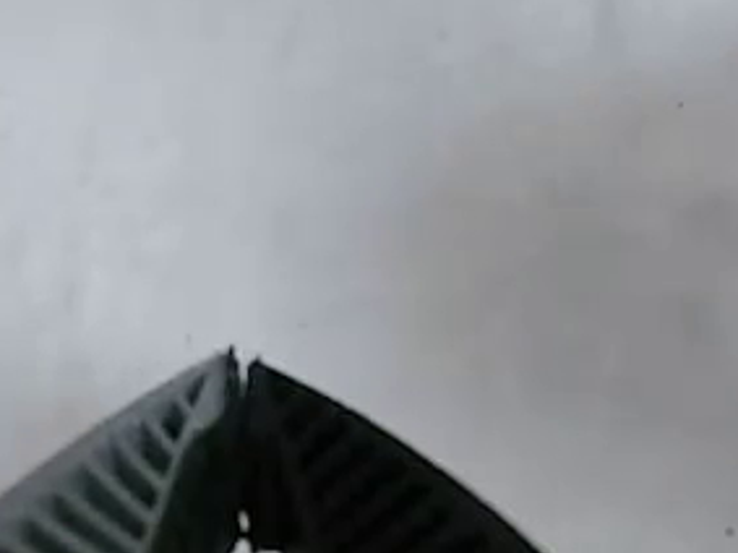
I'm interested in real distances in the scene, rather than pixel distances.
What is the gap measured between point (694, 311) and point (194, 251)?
7.8 centimetres

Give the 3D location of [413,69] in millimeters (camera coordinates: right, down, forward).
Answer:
(8, -36, 203)

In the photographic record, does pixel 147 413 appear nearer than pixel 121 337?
Yes

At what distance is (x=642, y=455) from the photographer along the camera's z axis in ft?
0.57

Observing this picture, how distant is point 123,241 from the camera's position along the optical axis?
0.20 meters

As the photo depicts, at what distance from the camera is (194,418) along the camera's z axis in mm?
116

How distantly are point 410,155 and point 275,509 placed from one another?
92 mm

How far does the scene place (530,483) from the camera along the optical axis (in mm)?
173

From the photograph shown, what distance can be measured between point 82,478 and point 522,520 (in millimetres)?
81

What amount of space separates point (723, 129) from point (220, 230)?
8.2 cm

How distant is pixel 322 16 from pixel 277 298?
0.178ft

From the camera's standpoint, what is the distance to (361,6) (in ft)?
0.69

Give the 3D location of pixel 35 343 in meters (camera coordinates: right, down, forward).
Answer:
(-0.054, 0.011, 0.189)

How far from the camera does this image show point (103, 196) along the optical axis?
199 millimetres

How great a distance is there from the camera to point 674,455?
173mm

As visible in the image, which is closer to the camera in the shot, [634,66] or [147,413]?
[147,413]

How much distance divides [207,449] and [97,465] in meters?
0.01

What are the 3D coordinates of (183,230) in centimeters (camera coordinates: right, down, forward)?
(-3.1, -0.7, 19.5)

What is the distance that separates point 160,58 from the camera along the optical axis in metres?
0.21

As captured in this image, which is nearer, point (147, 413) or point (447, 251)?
point (147, 413)

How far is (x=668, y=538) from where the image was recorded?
0.17 meters
